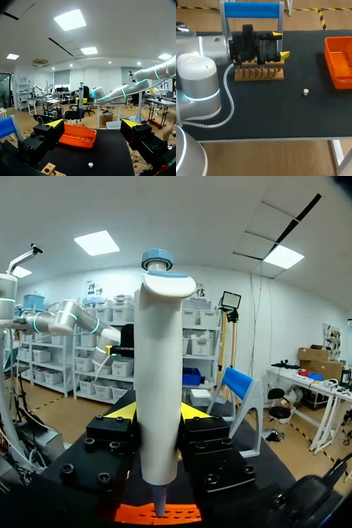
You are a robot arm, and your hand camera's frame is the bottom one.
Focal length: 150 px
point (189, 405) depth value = 0.88 m
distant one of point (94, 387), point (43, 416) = point (94, 387)
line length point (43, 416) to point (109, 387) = 1.16 m
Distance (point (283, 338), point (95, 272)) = 4.22 m
